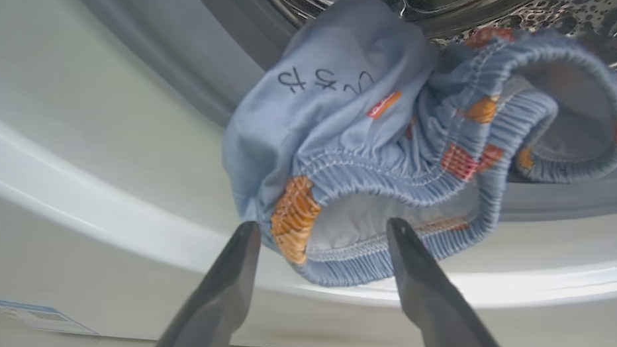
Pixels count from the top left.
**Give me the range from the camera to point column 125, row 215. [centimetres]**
approx. 15.0 cm

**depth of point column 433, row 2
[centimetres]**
approx. 34.9 cm

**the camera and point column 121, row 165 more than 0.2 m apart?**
no

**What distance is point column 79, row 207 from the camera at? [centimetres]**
approx. 13.8 cm

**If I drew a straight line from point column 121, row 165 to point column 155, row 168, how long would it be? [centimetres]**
approx. 1.3 cm

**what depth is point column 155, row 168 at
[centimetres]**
approx. 13.6 cm

